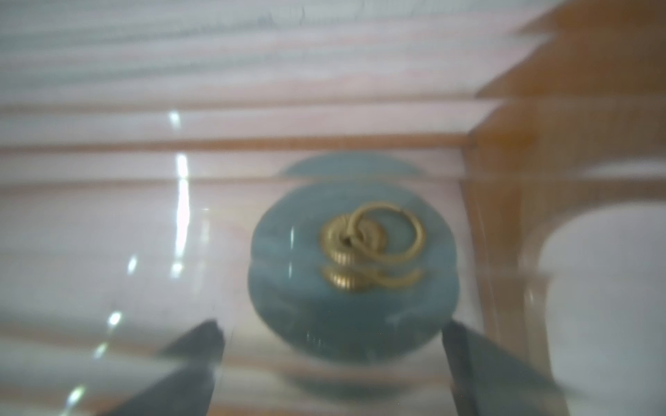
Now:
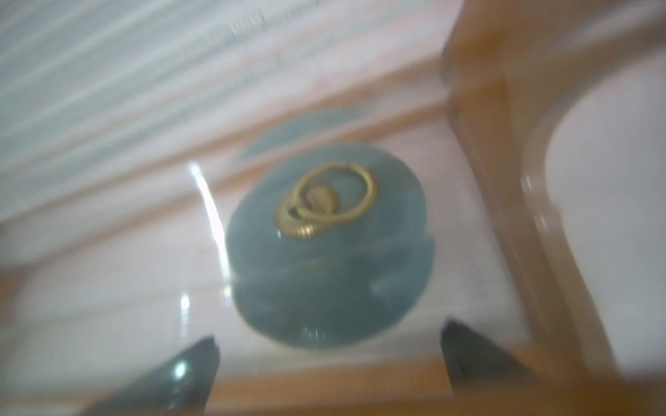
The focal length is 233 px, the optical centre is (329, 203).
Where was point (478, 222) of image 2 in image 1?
[461, 244]
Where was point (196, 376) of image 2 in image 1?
on the gripper
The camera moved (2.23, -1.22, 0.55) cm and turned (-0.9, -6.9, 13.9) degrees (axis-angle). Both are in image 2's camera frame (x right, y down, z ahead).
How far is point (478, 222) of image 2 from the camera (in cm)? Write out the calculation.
In image 1: (461, 244)
Lens distortion: small
With the camera's turn undone = (461, 244) rotated by (0.9, 6.9, -13.9) degrees = (507, 204)
Disparity in x = 507 - 478 = 29 px
Pixels from centre = 507 - 329 = 178 px
Depth = (focal length × move right - pixels from centre × move ahead) / disparity = (233 × 2.23 - 178 × 0.55) / 29 = (519.59 - 97.9) / 29 = 421.69 / 29 = 14.5 cm
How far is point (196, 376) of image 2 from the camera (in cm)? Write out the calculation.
In image 1: it moves with the camera, so can't triangulate
Depth by eye ≈ 8.1 cm
